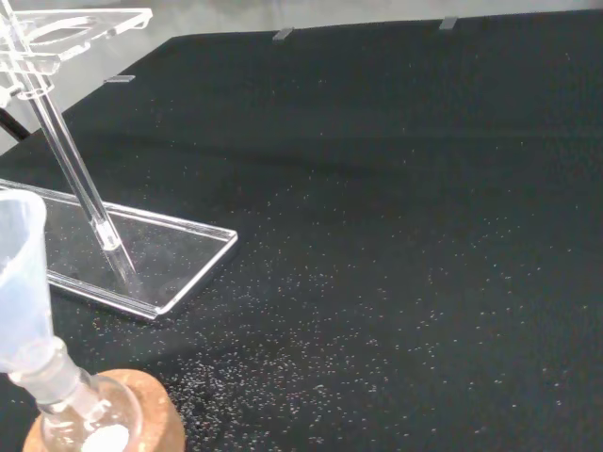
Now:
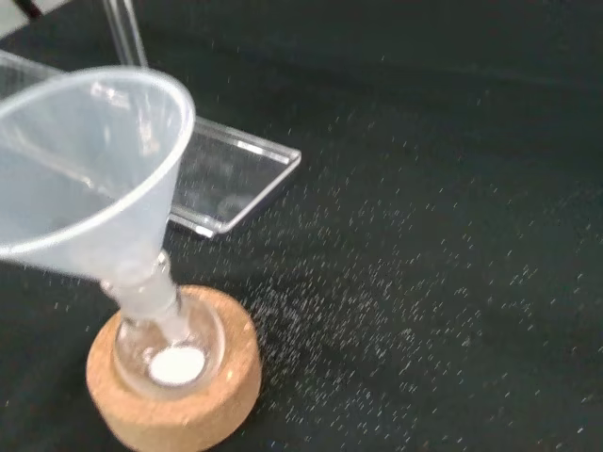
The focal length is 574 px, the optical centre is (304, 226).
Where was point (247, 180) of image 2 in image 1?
[187, 263]
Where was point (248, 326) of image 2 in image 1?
[163, 399]
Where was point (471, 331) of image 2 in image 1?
[378, 379]
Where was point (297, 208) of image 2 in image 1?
[232, 283]
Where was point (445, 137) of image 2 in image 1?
[370, 198]
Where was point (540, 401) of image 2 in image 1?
[435, 439]
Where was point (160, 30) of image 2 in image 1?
[127, 136]
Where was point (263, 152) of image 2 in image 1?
[203, 235]
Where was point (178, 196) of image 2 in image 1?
[125, 285]
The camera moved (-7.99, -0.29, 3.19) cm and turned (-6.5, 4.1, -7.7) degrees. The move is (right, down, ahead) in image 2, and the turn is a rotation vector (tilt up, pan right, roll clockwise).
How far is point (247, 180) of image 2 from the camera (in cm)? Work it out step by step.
In image 1: (187, 263)
Lens distortion: small
With the camera's turn undone = (187, 263) rotated by (6.5, -4.1, 7.7) degrees = (144, 179)
Parallax in x = 144 - 247 = -103 px
Pixels from centre = 144 - 304 = -160 px
Depth = (focal length · move right - pixels from centre · move ahead) / parallax = (574 · (-7.99) - (-160) · 3.19) / (-103) = (-4586.26 - (-510.4)) / (-103) = -4075.86 / (-103) = 39.6 cm
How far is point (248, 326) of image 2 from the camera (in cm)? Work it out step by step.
In image 1: (163, 399)
Lens distortion: small
With the camera's turn undone = (163, 399) rotated by (6.5, -4.1, 7.7) degrees = (105, 310)
Parallax in x = 105 - 248 = -143 px
Pixels from centre = 105 - 304 = -199 px
Depth = (focal length · move right - pixels from centre · move ahead) / parallax = (574 · (-7.99) - (-199) · 3.19) / (-143) = (-4586.26 - (-634.81)) / (-143) = -3951.45 / (-143) = 27.6 cm
